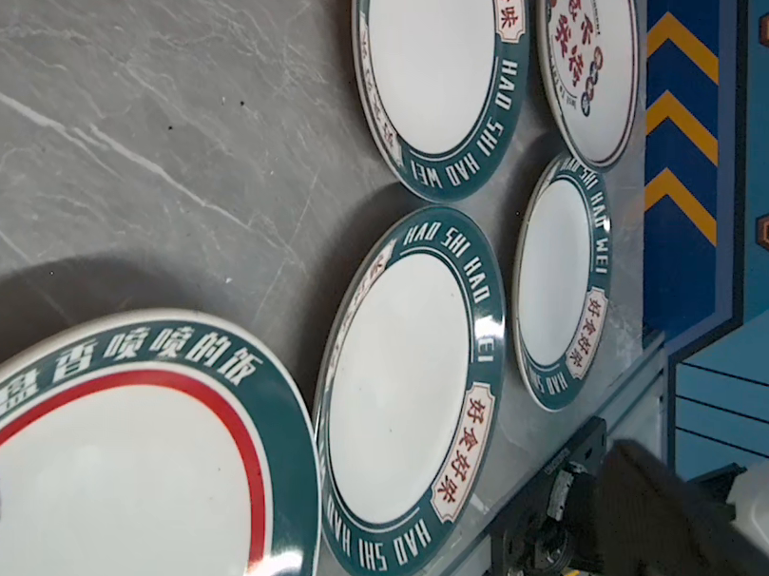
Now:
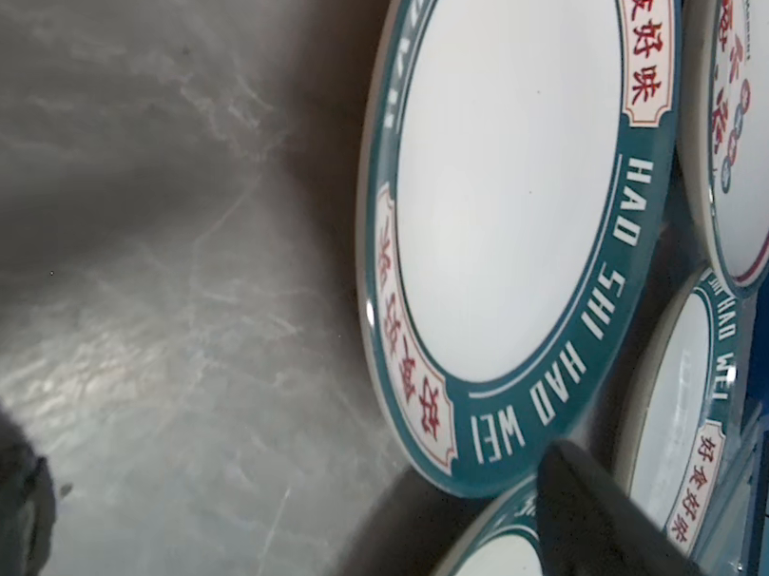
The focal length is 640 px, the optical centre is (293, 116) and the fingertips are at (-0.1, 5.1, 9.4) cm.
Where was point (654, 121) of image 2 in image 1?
[515, 39]
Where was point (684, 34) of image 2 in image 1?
out of view
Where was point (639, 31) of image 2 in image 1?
out of view
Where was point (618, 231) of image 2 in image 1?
[497, 101]
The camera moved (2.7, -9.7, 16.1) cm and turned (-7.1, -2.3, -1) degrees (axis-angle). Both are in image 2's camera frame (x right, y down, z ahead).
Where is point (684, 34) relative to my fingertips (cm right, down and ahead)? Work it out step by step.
Same point in image 1: out of view, so can't triangulate
Depth ≈ 26.3 cm
Right of the camera ≈ 16.2 cm
Down from the camera ≈ -3.1 cm
From the fingertips = (right, down, depth) − fingertips = (16.2, -3.1, 26.3) − (-0.1, 5.1, 9.4) = (16.3, -8.2, 16.9) cm
Would the fingertips close on that exact spot? no
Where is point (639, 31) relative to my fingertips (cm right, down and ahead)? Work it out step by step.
Same point in image 1: out of view, so can't triangulate
Depth ≈ 23.0 cm
Right of the camera ≈ 12.5 cm
Down from the camera ≈ -2.8 cm
From the fingertips = (right, down, depth) − fingertips = (12.5, -2.8, 23.0) − (-0.1, 5.1, 9.4) = (12.6, -7.9, 13.6) cm
Would the fingertips close on that exact spot? no
